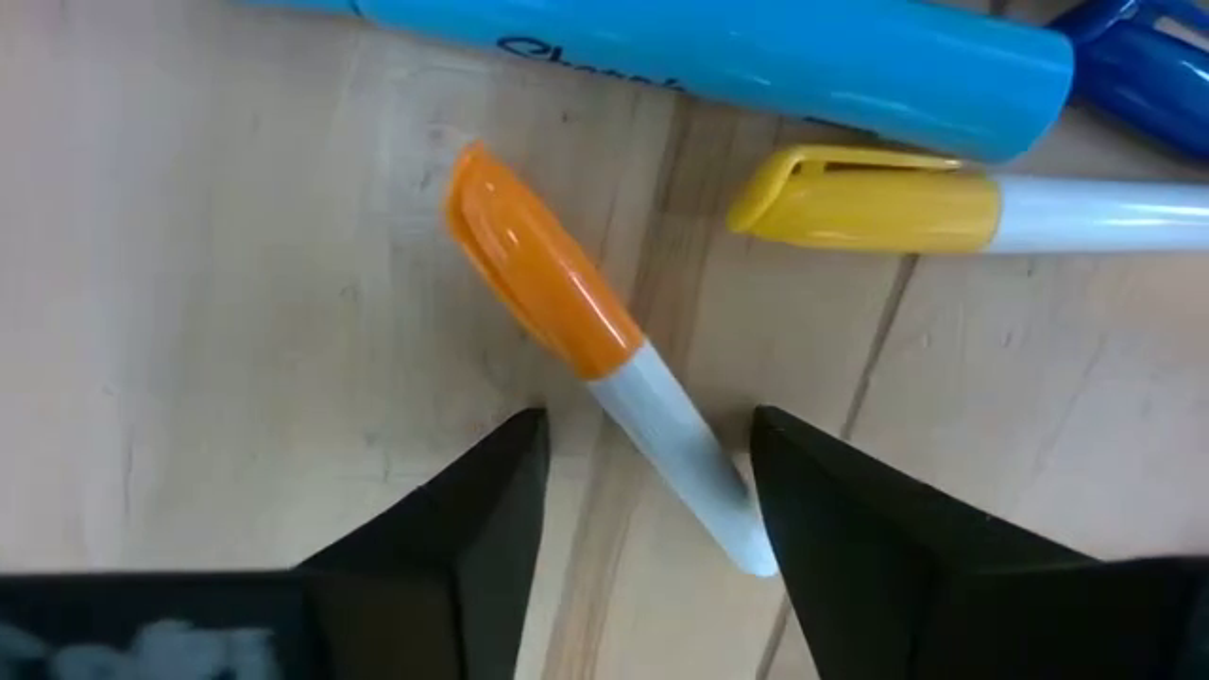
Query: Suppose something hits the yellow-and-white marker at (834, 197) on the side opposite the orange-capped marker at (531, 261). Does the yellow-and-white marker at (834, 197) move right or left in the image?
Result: Left.
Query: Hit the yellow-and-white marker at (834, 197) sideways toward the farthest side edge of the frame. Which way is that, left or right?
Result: Left.
